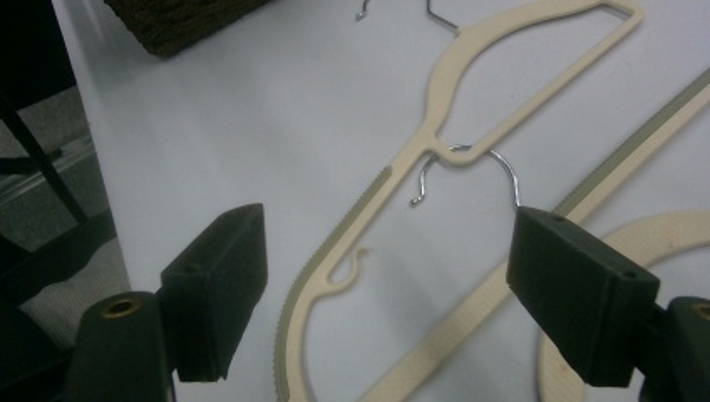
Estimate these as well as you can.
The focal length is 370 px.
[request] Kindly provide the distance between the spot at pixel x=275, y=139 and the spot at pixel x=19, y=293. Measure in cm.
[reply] 33.5cm.
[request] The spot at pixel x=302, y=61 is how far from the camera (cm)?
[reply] 24.6cm.
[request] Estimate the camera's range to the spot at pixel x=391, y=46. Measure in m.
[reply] 0.240m.
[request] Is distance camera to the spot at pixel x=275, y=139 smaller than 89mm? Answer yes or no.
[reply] No.
